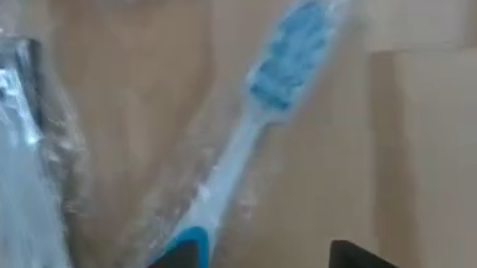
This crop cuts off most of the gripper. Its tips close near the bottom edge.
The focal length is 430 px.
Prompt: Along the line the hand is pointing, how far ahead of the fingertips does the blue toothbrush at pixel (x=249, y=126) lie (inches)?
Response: About 1.0 inches along the axis.

